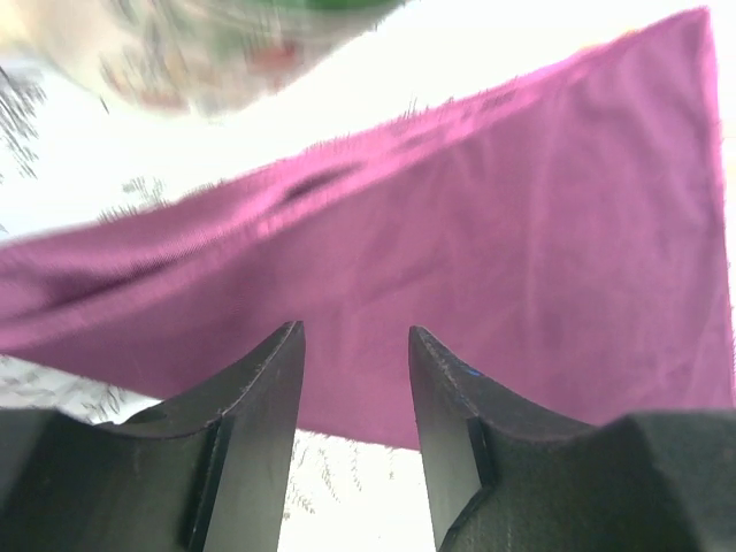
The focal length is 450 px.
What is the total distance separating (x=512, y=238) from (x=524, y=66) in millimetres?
93

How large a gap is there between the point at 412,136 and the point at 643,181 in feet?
0.63

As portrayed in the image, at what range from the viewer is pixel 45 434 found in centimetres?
3.3

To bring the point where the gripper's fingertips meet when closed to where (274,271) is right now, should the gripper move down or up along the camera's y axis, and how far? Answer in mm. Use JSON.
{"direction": "up", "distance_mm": 21}

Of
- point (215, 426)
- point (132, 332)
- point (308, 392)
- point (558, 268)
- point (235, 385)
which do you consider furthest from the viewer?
point (558, 268)

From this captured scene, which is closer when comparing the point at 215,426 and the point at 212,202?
the point at 215,426

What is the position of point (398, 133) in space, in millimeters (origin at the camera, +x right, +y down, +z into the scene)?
(18, -67, 208)

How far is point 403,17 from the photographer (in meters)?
0.20

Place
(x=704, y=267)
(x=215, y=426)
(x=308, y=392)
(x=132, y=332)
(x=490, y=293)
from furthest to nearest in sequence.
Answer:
(x=704, y=267) → (x=490, y=293) → (x=308, y=392) → (x=132, y=332) → (x=215, y=426)

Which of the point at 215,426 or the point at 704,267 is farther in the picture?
the point at 704,267

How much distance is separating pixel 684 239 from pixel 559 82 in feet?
0.58

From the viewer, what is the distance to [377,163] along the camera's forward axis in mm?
204

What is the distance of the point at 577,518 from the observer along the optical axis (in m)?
0.04

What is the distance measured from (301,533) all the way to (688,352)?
33.5cm

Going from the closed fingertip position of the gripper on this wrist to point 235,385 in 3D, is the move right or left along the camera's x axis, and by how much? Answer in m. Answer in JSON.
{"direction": "left", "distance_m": 0.024}

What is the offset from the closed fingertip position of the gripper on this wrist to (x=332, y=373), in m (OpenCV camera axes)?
(-0.011, 0.025, 0.058)

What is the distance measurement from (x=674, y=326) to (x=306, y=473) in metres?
0.31

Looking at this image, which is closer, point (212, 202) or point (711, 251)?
point (212, 202)

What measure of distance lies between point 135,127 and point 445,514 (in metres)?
0.15

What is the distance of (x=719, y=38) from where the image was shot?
329 millimetres

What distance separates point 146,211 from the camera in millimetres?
162

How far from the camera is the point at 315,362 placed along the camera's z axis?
0.663 feet

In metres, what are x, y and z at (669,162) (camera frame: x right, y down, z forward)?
(0.221, -0.084, 0.317)

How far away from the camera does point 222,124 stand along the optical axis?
0.17m

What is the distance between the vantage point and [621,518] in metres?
0.03

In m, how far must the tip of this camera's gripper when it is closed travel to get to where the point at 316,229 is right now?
0.06

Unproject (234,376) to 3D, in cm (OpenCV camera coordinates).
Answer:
(-2.7, 2.1, 9.7)
